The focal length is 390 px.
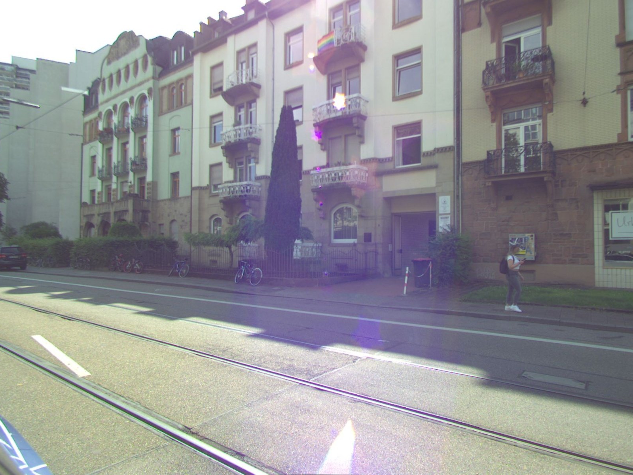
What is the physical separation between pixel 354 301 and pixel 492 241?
776cm

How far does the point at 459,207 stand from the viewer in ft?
56.6

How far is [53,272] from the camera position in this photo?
26.0m

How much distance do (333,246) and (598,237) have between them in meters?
11.5

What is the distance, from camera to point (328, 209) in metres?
21.3

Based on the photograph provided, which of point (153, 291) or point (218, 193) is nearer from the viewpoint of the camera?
point (153, 291)

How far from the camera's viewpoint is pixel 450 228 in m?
16.8

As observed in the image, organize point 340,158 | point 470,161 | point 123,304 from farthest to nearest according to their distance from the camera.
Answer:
1. point 340,158
2. point 470,161
3. point 123,304

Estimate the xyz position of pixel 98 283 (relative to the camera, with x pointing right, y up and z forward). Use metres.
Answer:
(-10.00, -2.05, 18.17)

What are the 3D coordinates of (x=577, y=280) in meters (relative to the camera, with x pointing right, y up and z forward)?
(9.62, -1.53, 14.49)

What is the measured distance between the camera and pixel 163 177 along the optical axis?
32.2m

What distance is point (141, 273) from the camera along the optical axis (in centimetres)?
2217

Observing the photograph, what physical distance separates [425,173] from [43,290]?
16.1 metres

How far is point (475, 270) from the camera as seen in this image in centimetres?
1672

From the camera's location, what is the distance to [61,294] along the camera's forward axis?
43.4 ft

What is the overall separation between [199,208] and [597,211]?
23.8m

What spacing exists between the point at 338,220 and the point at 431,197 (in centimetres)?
524

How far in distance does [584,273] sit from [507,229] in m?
3.06

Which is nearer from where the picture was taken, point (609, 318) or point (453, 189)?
point (609, 318)

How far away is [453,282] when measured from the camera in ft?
50.0

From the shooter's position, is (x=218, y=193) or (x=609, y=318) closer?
(x=609, y=318)

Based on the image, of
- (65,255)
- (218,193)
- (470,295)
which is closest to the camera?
(470,295)

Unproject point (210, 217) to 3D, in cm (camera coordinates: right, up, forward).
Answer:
(-762, 136, 2842)
